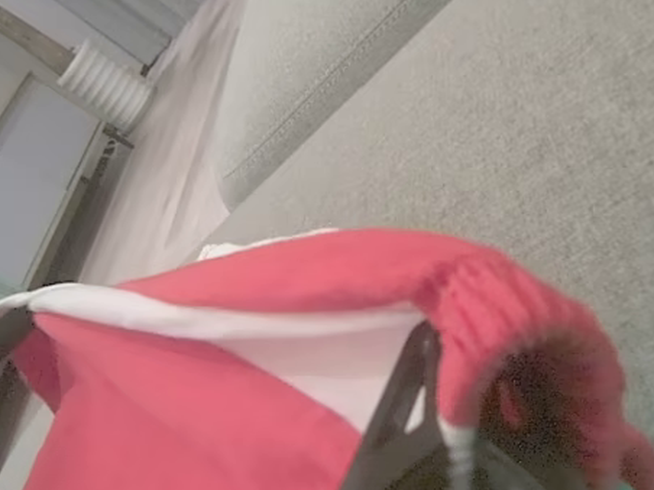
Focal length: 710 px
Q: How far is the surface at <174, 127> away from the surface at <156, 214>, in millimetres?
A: approximately 639 mm
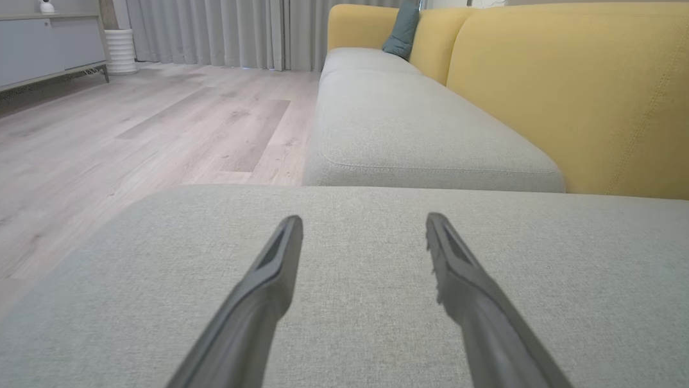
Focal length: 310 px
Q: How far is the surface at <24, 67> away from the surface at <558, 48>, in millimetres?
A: approximately 2620 mm
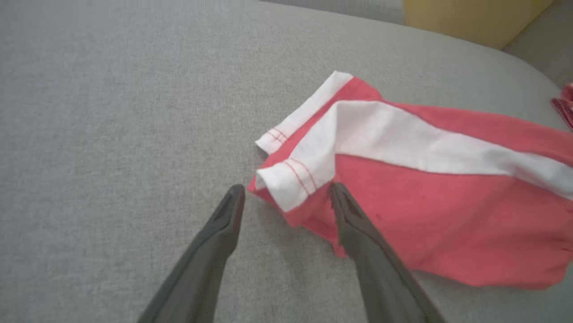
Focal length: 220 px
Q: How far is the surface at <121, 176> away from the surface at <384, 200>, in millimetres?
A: approximately 162 mm
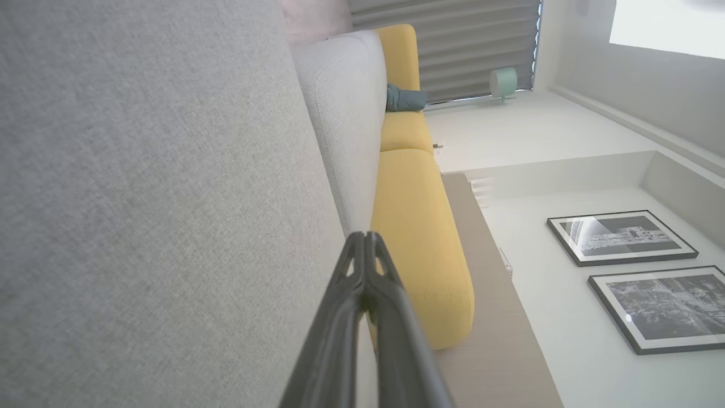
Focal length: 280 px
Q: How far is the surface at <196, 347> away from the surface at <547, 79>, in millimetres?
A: approximately 4334 mm
